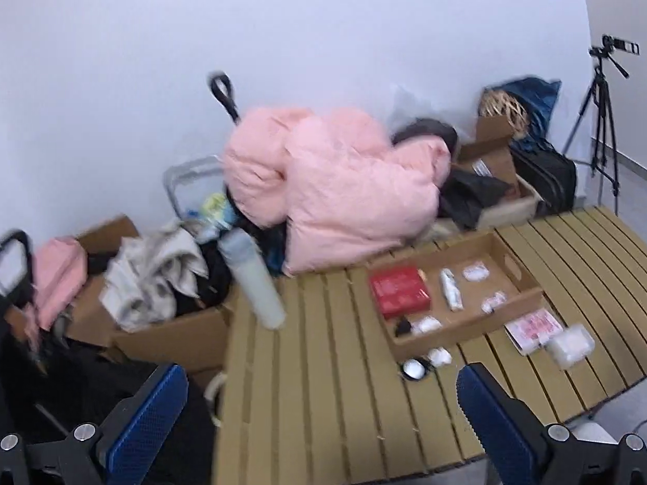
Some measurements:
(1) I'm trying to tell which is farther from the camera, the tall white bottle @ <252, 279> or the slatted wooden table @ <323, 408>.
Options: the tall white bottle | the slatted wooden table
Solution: the tall white bottle
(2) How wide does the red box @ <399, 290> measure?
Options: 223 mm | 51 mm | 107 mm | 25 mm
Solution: 107 mm
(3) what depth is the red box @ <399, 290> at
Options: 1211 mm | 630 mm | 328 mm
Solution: 630 mm
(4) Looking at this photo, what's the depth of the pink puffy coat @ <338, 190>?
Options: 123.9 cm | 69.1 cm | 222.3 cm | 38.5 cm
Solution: 69.1 cm
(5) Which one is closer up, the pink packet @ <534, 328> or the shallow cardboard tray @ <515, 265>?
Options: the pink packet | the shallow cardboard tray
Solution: the pink packet
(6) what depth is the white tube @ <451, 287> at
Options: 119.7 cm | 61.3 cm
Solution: 61.3 cm
